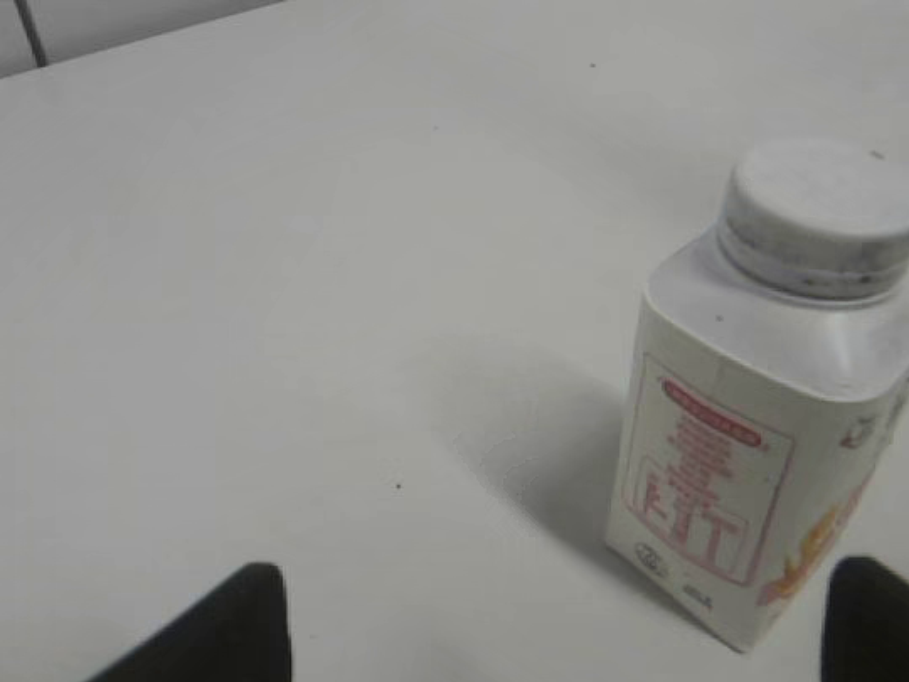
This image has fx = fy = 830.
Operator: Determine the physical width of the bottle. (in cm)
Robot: 6.3 centimeters
